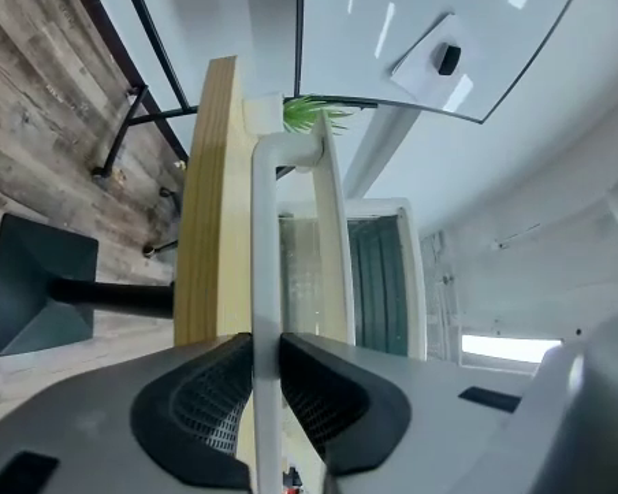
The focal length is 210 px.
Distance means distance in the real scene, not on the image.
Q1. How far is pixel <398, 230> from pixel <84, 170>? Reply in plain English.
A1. Looks like 99.4 cm.

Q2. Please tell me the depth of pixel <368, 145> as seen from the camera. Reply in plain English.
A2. The depth is 131.2 cm.

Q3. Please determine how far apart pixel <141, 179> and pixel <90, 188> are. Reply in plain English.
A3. About 33.8 cm.

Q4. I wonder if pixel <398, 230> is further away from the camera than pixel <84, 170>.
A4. no

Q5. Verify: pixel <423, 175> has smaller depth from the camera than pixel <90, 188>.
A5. no

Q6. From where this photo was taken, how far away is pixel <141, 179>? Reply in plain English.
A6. Its depth is about 79.7 cm.

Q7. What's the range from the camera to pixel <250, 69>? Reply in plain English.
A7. 69.9 cm from the camera.

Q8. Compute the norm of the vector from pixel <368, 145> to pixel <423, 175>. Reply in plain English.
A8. It's about 48.8 cm.

